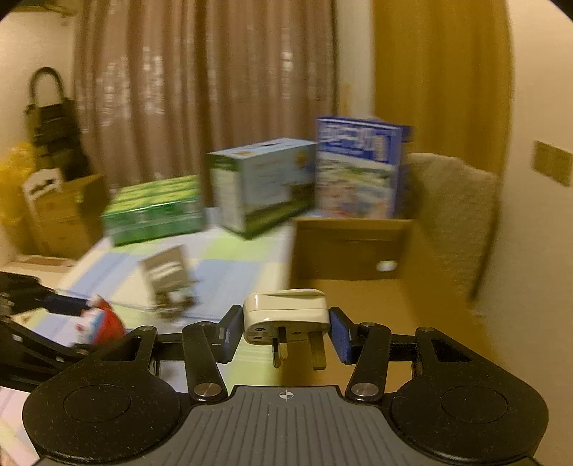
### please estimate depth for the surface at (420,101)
About 59.5 cm

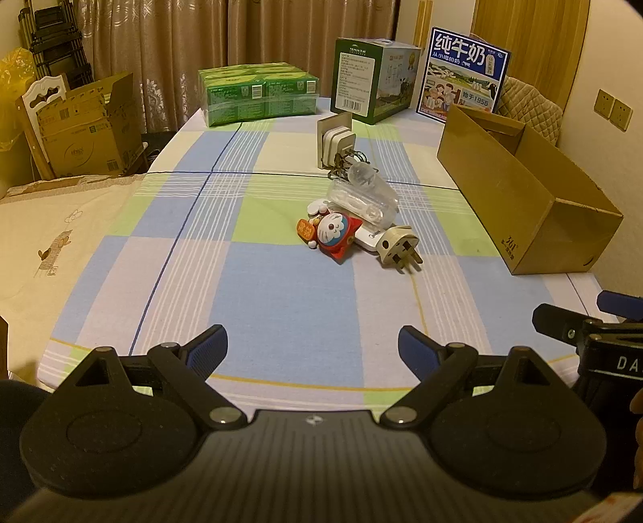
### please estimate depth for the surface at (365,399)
About 23.3 cm

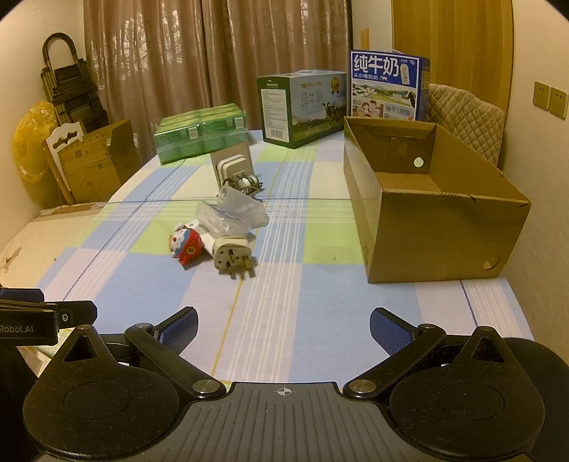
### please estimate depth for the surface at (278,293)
About 31.7 cm

